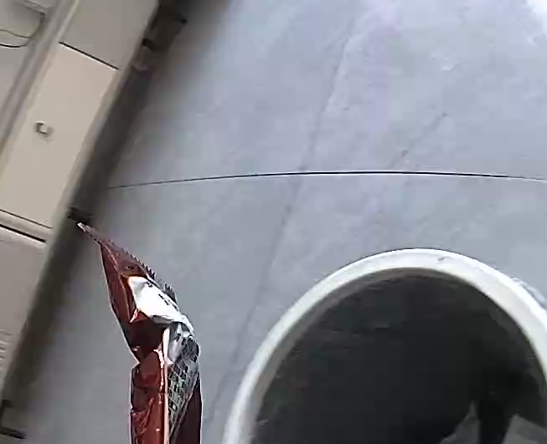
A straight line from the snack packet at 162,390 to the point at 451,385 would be 334 mm long.
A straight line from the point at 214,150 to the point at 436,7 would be 601 mm long.
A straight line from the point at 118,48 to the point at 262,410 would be 1504 mm long.
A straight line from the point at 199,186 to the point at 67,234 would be 750 mm long.
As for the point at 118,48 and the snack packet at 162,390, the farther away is the point at 118,48.
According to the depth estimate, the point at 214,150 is 1179 mm from the camera.
